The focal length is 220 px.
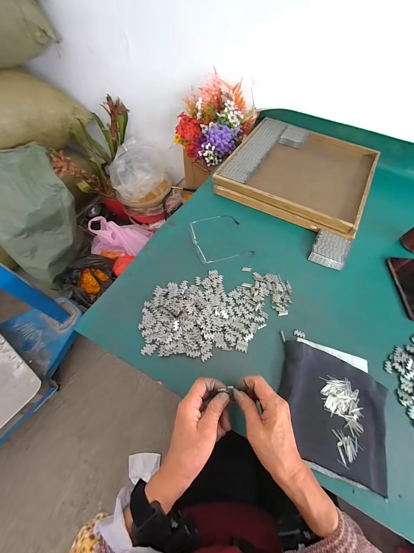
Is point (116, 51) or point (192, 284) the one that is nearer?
point (192, 284)

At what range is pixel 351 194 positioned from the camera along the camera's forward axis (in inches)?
24.28

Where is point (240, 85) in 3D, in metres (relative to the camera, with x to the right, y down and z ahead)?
(0.113, -0.643, 0.736)

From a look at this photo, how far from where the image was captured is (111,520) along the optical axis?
0.842ft

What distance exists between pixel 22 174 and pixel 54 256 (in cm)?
35.5

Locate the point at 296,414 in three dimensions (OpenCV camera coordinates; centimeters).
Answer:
(15.1, 23.4, 37.1)

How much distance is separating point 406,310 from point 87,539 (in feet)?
2.194

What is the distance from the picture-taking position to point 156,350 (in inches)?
16.51

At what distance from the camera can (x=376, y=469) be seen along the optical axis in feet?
1.117

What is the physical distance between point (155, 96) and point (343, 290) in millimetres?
1082

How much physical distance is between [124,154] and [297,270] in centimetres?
99.9

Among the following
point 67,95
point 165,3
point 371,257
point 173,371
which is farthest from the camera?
point 67,95

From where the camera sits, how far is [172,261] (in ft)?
1.734

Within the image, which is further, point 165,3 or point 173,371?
point 165,3

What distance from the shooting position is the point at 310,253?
0.542 meters

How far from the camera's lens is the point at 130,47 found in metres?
0.846

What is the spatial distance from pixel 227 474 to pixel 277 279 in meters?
0.413

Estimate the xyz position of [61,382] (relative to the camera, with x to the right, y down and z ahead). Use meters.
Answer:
(-0.651, 0.475, 0.976)

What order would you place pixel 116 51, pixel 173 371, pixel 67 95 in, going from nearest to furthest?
pixel 173 371, pixel 116 51, pixel 67 95

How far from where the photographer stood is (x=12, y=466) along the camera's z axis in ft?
2.748

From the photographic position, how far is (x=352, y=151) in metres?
0.718

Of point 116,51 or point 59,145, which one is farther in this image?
point 59,145

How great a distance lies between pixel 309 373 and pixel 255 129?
29.80 inches
